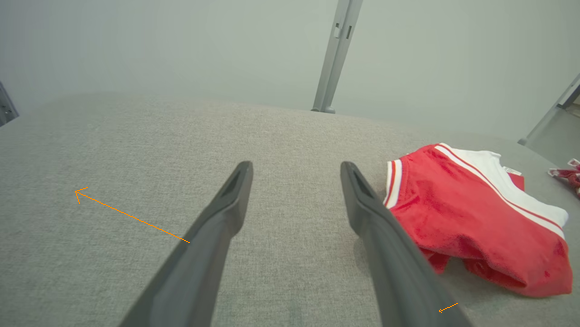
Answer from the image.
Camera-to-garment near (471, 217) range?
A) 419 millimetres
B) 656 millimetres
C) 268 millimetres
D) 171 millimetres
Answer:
D
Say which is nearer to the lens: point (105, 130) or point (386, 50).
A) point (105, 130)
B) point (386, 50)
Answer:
A
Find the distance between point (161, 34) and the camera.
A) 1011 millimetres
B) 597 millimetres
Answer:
B
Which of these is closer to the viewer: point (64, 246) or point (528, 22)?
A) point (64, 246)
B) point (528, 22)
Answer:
A
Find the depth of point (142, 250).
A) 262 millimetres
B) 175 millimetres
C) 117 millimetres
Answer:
B
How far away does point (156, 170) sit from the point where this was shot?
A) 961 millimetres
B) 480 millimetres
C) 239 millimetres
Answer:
C
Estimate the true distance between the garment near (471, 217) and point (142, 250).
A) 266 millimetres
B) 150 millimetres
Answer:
A
